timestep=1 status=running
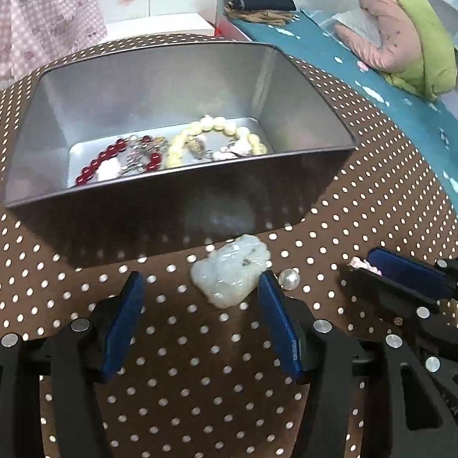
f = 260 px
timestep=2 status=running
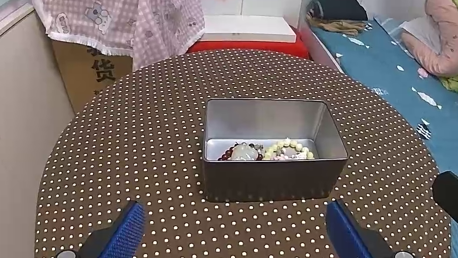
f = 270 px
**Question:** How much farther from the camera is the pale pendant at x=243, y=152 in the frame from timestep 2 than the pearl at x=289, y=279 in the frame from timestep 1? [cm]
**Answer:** 19.1 cm

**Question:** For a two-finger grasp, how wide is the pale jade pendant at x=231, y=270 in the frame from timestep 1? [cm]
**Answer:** 2.9 cm

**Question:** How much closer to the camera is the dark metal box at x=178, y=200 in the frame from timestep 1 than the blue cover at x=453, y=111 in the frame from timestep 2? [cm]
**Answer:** 86.6 cm

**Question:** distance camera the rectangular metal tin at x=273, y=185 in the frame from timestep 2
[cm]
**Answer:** 26.8 cm

